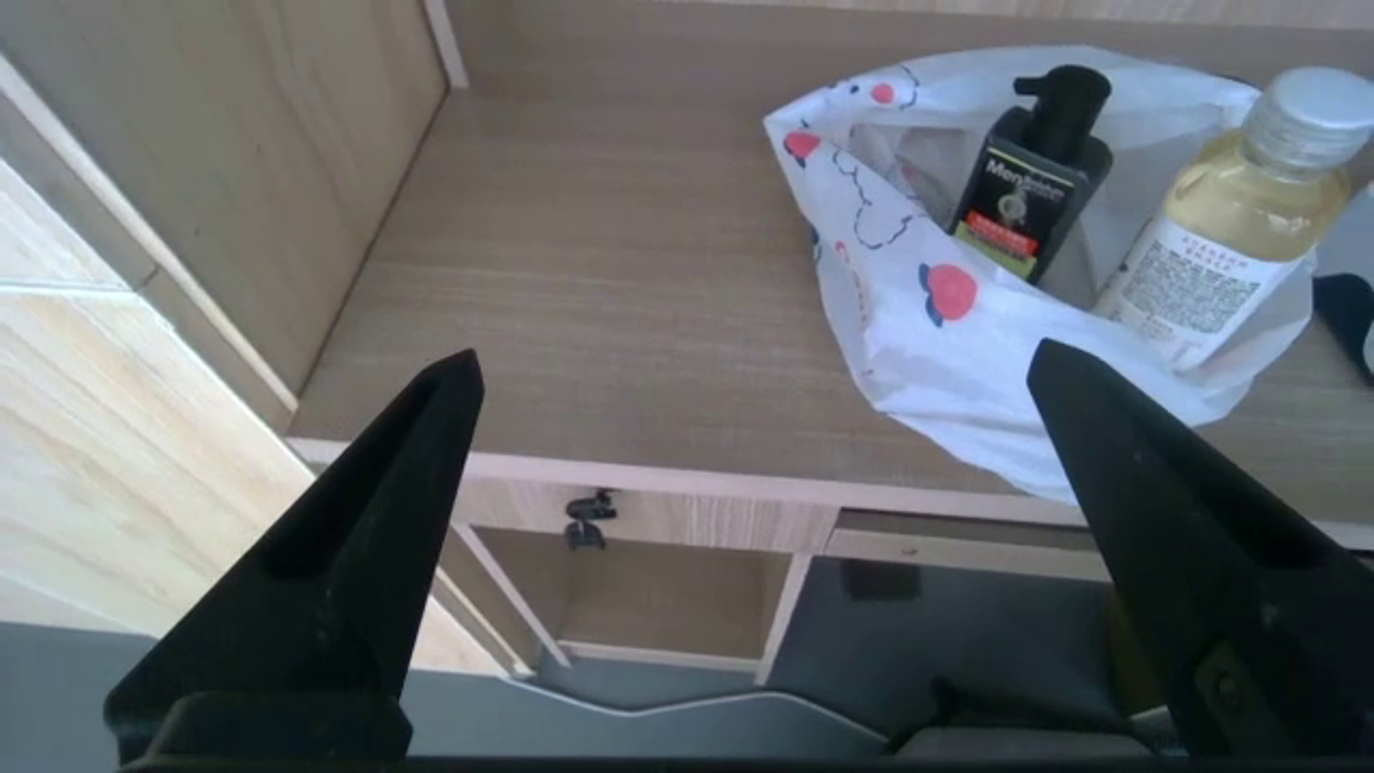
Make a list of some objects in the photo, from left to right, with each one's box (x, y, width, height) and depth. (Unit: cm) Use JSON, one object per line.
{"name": "black drawer lock", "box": [565, 490, 51, 60], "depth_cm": 43.8}
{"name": "white plastic bag", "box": [764, 47, 550, 455], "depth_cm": 32.8}
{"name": "black pump bottle", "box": [949, 64, 163, 219], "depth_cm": 37.1}
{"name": "clear bottle with white cap", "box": [1095, 67, 279, 304], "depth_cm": 28.8}

